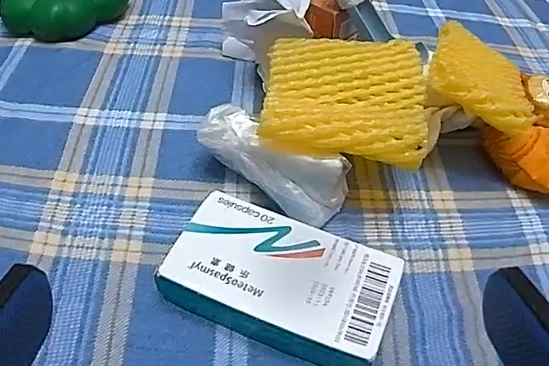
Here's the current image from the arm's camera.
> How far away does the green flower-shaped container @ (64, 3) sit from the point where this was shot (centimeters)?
31.6 cm
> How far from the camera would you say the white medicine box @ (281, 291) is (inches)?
7.3 in
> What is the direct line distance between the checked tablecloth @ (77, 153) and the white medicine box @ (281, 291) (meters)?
0.133 m
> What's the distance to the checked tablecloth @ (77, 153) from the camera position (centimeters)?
25.4 cm
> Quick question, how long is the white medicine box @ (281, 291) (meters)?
0.088 m
